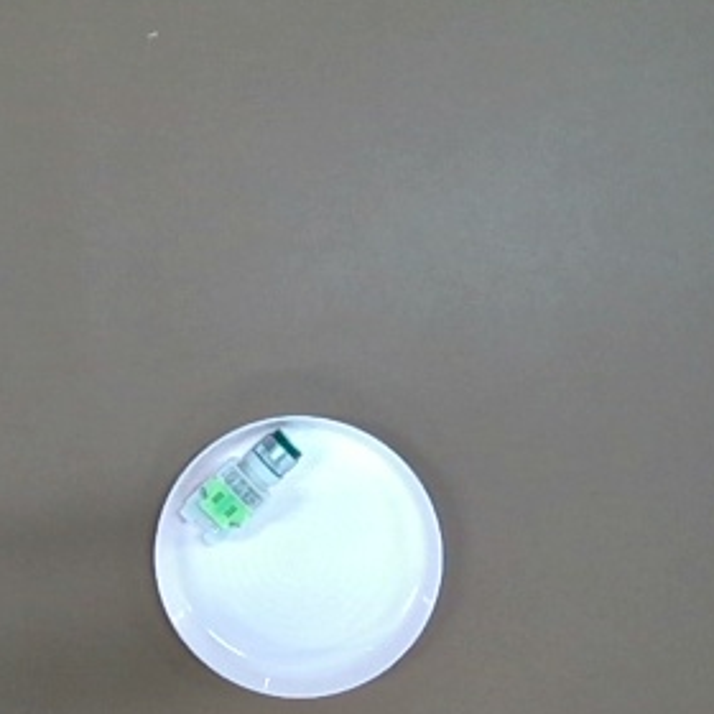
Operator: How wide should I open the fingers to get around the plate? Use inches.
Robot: approx. 7.3 inches
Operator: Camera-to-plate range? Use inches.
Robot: approx. 25.6 inches
